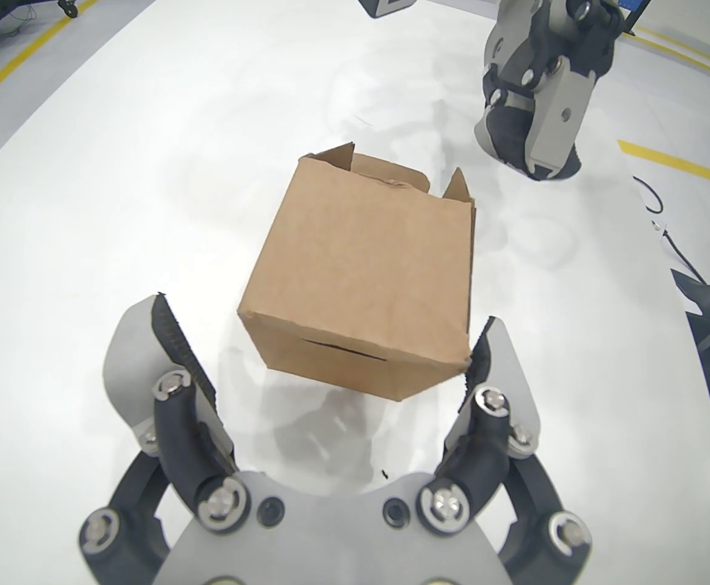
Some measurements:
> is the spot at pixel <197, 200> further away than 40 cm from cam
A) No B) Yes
A
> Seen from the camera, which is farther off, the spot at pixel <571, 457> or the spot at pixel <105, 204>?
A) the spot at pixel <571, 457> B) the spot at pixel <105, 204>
B
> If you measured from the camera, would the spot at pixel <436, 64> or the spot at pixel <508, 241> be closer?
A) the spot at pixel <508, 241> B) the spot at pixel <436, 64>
A
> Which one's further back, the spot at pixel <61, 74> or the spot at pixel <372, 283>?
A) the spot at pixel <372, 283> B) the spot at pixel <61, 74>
B
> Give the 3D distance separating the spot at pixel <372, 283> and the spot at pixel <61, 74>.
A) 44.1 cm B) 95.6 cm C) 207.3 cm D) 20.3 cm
C
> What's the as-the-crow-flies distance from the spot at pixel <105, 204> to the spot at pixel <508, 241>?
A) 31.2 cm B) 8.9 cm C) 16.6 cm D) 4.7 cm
A
